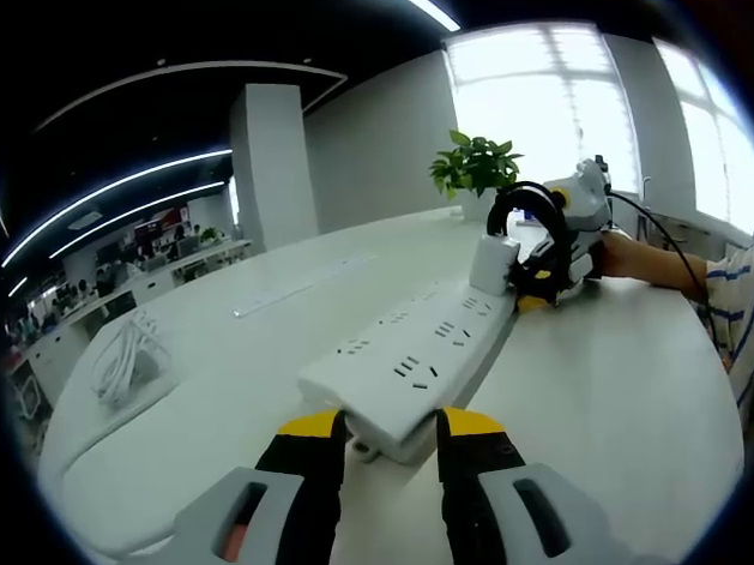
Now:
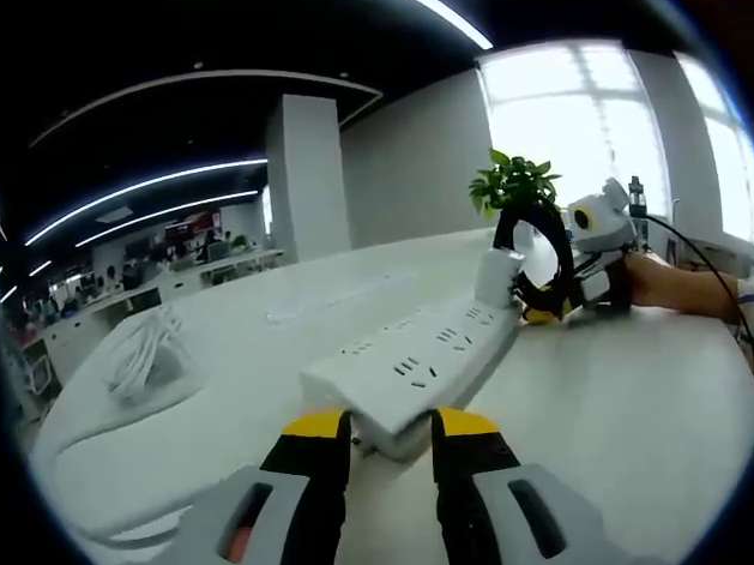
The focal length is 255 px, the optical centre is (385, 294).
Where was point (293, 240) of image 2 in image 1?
[260, 229]
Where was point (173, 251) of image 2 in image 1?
[143, 250]
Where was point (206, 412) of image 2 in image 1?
[186, 403]
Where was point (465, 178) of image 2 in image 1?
[426, 159]
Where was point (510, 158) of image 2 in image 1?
[470, 139]
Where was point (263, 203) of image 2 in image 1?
[229, 193]
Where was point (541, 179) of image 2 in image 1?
[502, 158]
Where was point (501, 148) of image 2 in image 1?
[464, 129]
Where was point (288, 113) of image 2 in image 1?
[251, 102]
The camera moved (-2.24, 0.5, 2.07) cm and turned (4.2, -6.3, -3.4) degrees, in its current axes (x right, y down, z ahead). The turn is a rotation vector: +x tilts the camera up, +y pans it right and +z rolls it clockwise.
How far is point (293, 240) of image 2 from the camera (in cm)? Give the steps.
In image 1: (260, 229)
Lens distortion: too large to triangulate
Depth ≈ 247.8 cm
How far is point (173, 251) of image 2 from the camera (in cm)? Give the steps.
In image 1: (143, 250)
Lens distortion: too large to triangulate
Depth ≈ 340.3 cm
